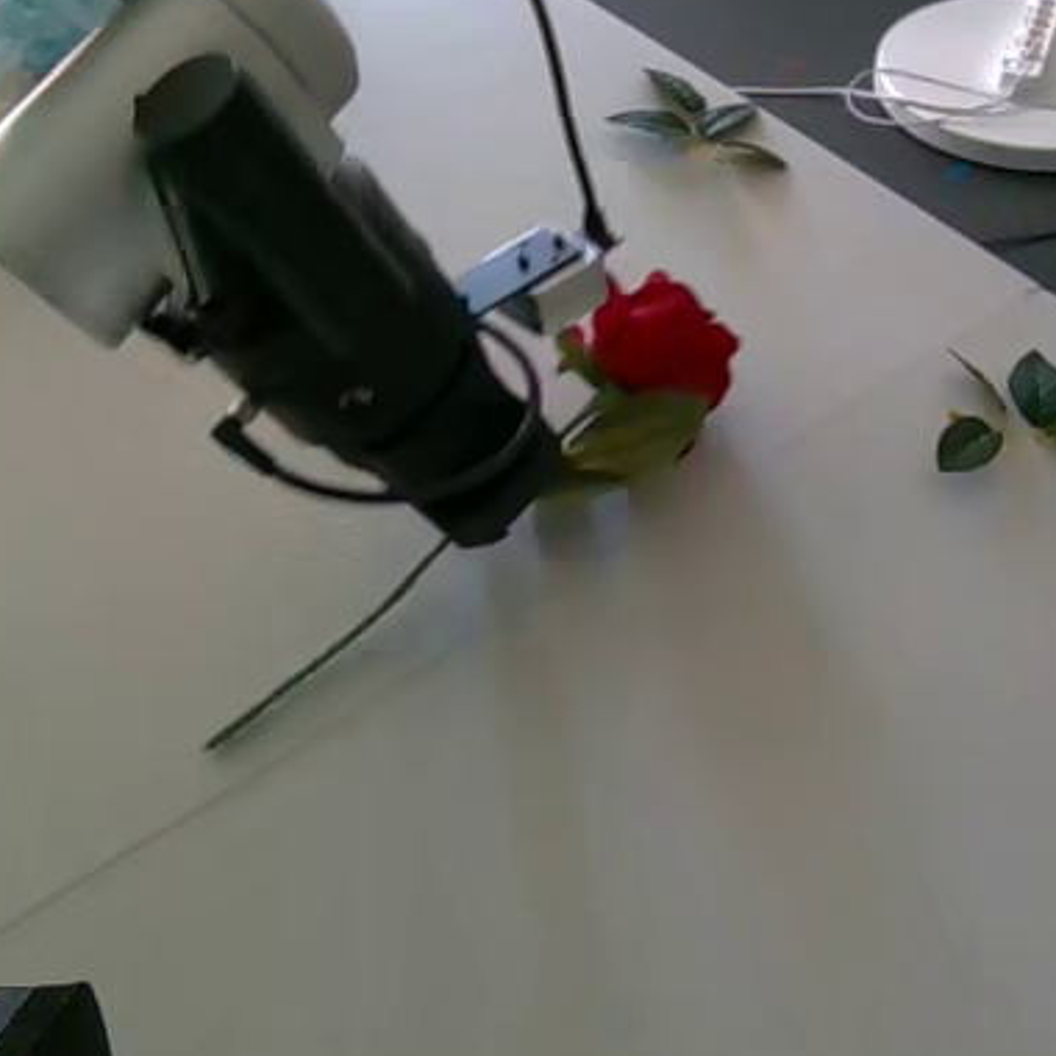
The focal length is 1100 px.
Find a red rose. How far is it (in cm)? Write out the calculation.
Pixel: (660, 334)
Edge pixels: (625, 387), (704, 308)
Apparent span = √((704 - 625)² + (387 - 308)²) = 112 px
True span ≈ 5.2 cm
Distance from the camera = focal length × true span / apparent span = 1100 × 5.2 / 112 = 51.1 cm
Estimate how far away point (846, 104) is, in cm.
206.6
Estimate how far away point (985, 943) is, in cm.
40.5
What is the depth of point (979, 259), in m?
0.653
